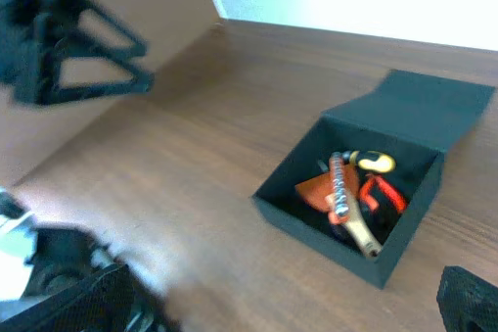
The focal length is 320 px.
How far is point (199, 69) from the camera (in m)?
0.92
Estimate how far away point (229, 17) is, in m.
1.10
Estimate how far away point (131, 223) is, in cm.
59.9
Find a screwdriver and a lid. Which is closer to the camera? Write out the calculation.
Screwdriver: pixel (376, 162), depth ≈ 47.7 cm
Lid: pixel (423, 108), depth ≈ 57.7 cm
Comparison: 47.7 < 57.7
Closer to the camera: screwdriver
